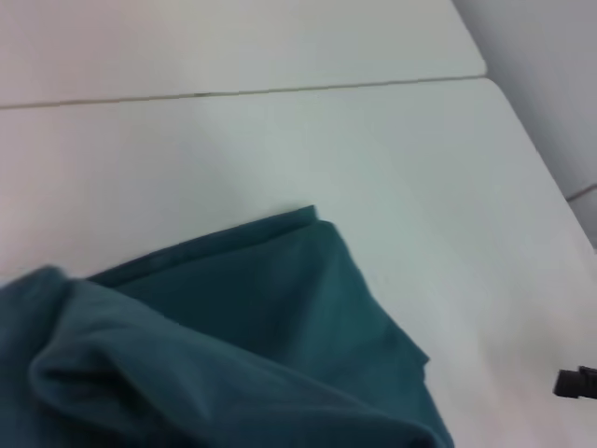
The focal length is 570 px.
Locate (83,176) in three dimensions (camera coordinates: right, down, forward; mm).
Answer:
(-144, -35, 392)

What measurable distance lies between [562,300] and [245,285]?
0.406 meters

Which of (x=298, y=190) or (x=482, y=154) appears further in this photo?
(x=482, y=154)

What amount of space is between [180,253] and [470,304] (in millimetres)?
298

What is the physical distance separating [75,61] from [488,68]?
57.1 centimetres

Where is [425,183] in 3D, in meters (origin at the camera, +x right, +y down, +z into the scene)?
(0.139, -0.047, 0.597)

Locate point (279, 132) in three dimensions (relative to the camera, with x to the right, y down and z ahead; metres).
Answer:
(-0.012, -0.087, 0.512)

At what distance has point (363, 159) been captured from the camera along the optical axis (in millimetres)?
559

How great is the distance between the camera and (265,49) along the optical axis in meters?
0.549

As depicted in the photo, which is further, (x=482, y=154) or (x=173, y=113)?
(x=482, y=154)

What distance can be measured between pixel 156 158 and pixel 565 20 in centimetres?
55.7

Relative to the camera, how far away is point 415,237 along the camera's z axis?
0.552 meters

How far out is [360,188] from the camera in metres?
0.539

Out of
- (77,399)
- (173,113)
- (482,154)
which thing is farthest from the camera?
(482,154)

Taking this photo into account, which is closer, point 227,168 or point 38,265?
point 38,265

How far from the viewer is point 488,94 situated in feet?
2.451

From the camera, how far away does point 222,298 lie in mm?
404

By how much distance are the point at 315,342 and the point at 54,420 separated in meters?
0.189

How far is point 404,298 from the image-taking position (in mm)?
509

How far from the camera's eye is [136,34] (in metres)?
0.470

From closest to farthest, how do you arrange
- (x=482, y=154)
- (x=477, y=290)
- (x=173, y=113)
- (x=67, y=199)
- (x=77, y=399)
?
1. (x=77, y=399)
2. (x=67, y=199)
3. (x=173, y=113)
4. (x=477, y=290)
5. (x=482, y=154)

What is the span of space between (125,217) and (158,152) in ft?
0.208

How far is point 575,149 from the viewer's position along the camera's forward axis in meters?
0.738
